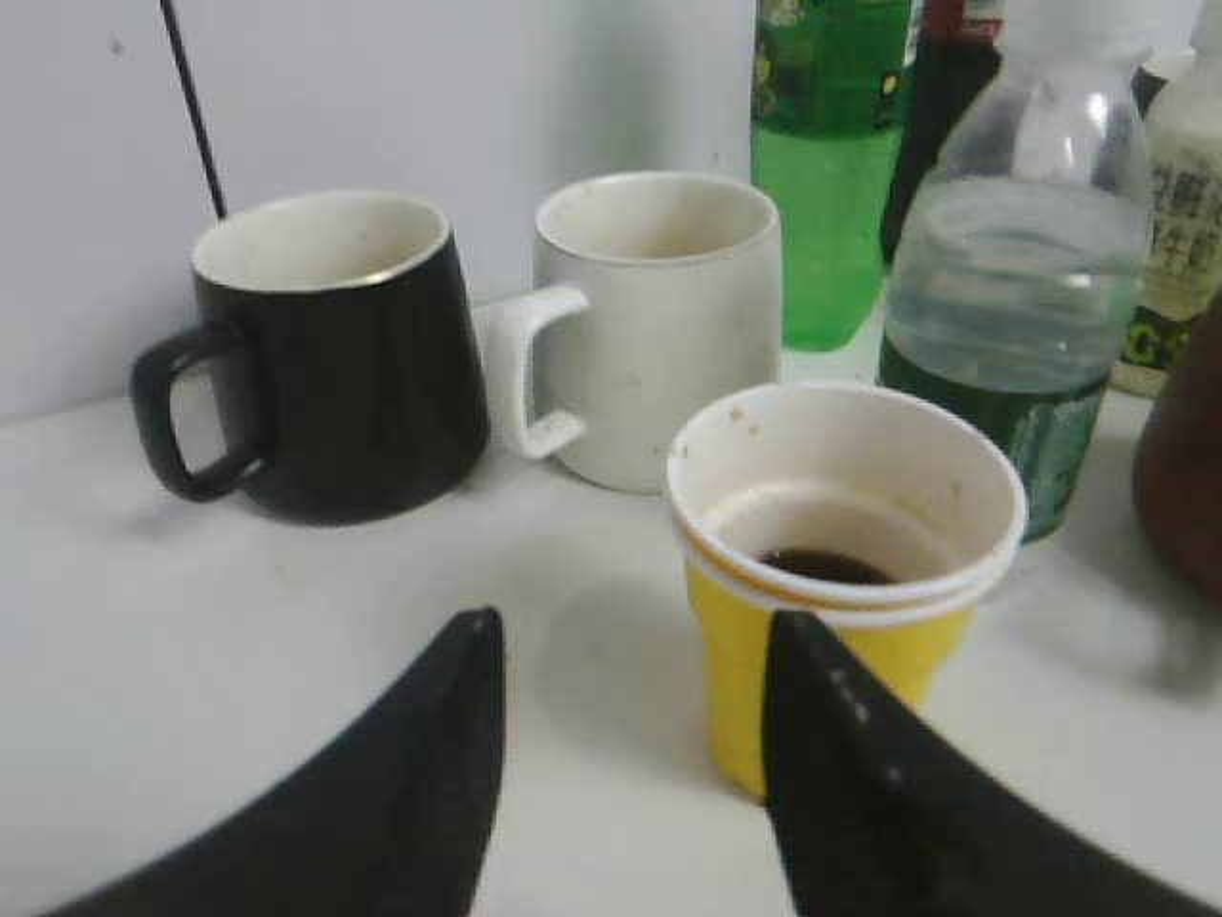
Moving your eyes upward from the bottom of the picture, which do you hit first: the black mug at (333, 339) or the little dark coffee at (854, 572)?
the little dark coffee

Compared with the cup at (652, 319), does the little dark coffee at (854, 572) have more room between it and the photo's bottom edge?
no

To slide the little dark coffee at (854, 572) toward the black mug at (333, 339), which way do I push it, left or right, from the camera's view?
left

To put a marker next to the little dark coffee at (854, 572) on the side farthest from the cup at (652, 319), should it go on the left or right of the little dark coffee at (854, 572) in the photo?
right

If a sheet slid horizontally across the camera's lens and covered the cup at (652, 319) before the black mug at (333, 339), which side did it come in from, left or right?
right

